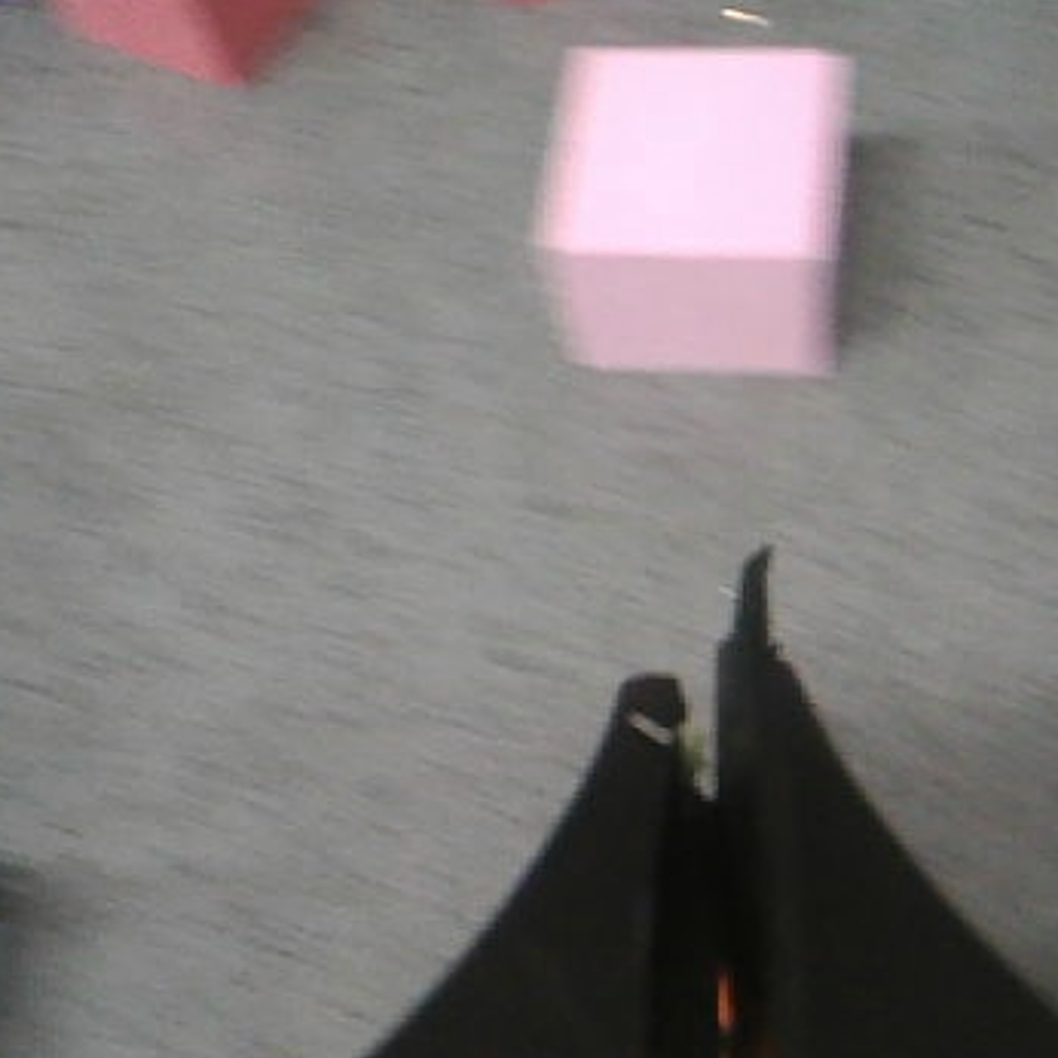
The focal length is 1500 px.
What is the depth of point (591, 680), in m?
0.359
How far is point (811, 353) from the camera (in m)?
0.380
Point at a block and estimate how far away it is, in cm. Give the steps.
Location: (689, 203)
Edge pixels: (683, 368), (695, 50)
Size in pixels = √((695 - 683)² + (368 - 50)²) = 318 px
True size ≈ 8.0 cm
Depth = focal length · true size / size in pixels = 1500 · 8.0 / 318 = 37.7 cm
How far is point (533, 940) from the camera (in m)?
0.078
